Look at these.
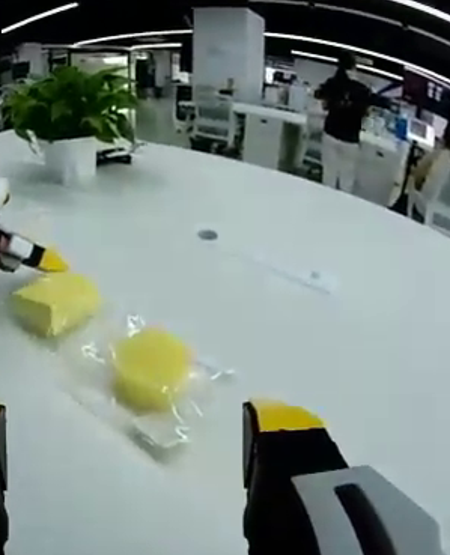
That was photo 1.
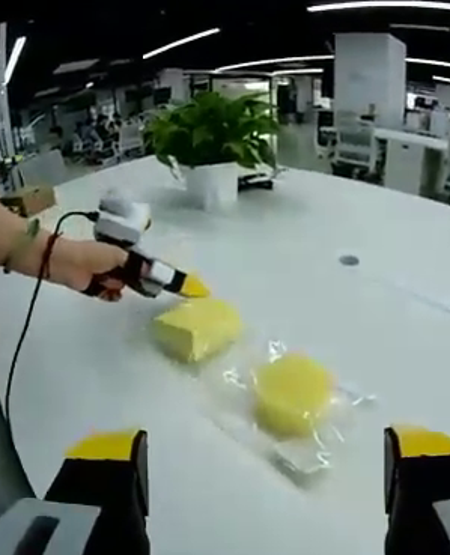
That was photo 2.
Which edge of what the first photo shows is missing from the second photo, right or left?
right
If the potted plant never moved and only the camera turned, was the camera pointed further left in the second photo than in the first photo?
yes
